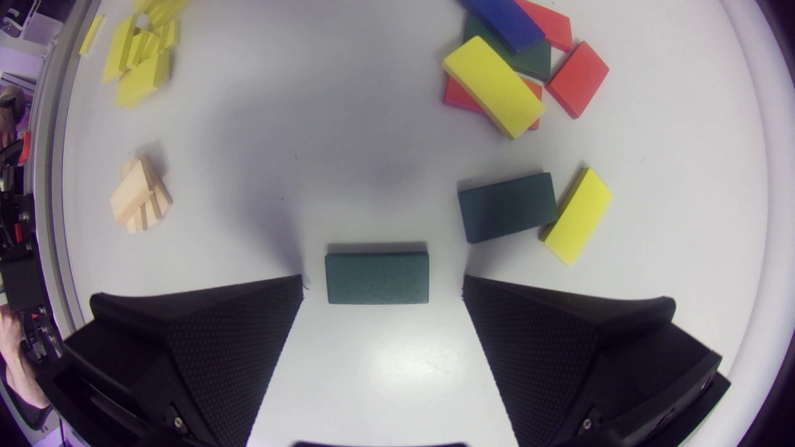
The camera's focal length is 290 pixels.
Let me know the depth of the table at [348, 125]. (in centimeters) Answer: 11.3 cm
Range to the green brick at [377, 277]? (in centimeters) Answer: 11.1 cm
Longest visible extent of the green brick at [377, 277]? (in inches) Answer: 1.6 in
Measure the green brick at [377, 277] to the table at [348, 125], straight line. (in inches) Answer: 2.5 in
